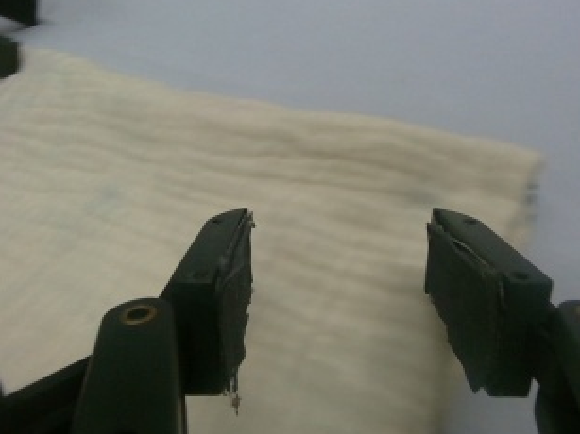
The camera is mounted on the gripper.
Question: What is the distance between the camera and the cloth seen at 140,236?
Answer: About 16.6 cm

Question: Quick one: depth of point 303,331?
Answer: About 12.4 cm

Question: Which is at a greater distance from the camera, point 123,406 or point 341,125?
Answer: Point 341,125

Question: how far away is the cloth seen at 140,236 from point 303,331
Answer: About 8.1 cm

Question: Camera distance of point 29,331?
Answer: About 15.5 cm

